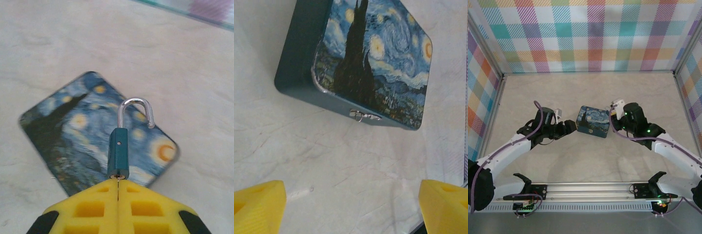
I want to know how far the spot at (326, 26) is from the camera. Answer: 142 mm
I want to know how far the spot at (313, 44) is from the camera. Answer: 142 mm
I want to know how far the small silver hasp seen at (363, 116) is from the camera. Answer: 206 mm
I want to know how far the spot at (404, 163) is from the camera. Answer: 369 mm
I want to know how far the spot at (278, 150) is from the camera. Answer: 196 mm
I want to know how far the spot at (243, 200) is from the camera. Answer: 70 mm
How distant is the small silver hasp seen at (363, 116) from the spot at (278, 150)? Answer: 95 mm
